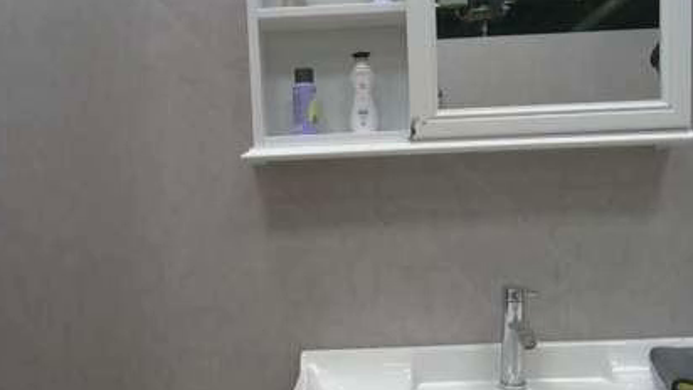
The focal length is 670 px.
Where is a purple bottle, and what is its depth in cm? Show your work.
Pixel: (305, 106)
Edges: (306, 68), (306, 133)
Span in pixels = 133 - 68 = 65 px
Physical span ≈ 11.2 cm
Distance from the camera = focal length × physical span / span in pixels = 670 × 11.2 / 65 = 115.4 cm
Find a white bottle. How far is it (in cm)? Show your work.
Pixel: (365, 111)
Edges: (364, 52), (364, 131)
Span in pixels = 131 - 52 = 79 px
Physical span ≈ 13.5 cm
Distance from the camera = focal length × physical span / span in pixels = 670 × 13.5 / 79 = 114.5 cm
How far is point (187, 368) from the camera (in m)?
1.271
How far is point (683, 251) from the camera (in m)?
1.210
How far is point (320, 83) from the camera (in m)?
1.172
